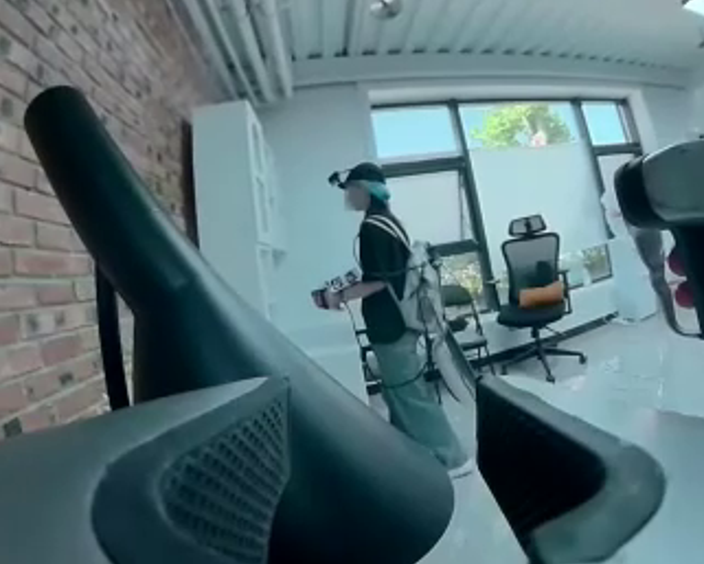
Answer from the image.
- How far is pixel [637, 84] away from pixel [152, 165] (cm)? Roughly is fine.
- 498 cm
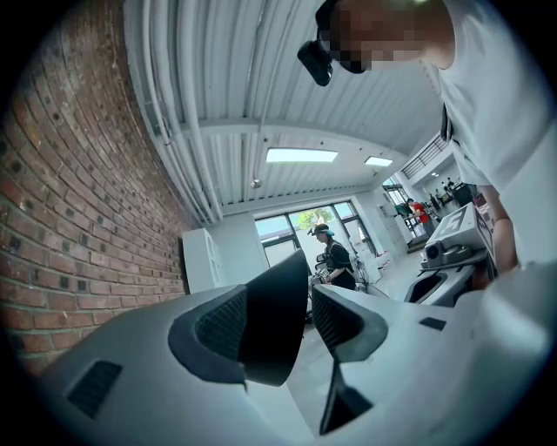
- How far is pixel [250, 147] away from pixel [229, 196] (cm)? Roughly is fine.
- 119 cm
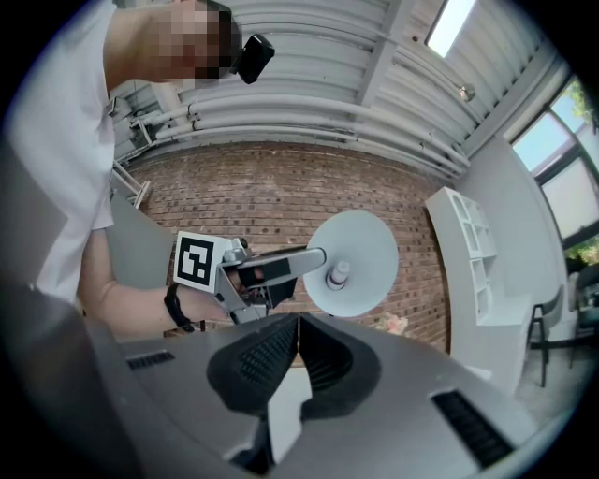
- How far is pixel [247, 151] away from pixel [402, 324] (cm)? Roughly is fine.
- 159 cm
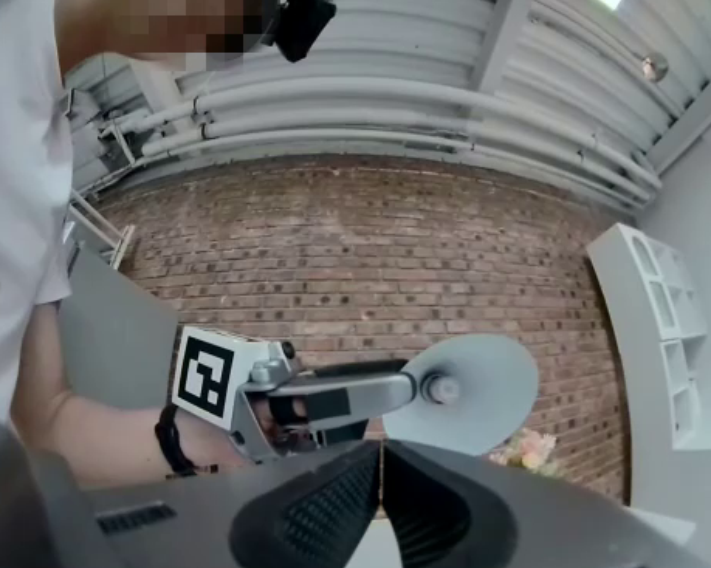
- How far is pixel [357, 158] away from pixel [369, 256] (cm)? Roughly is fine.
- 71 cm
